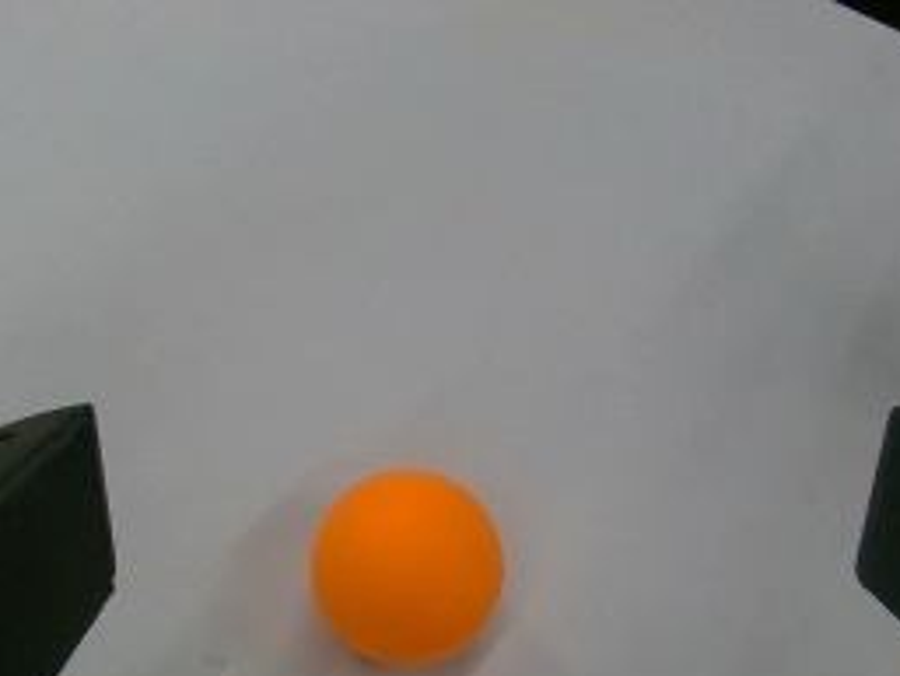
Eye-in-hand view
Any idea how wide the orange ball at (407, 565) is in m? 0.038 meters.
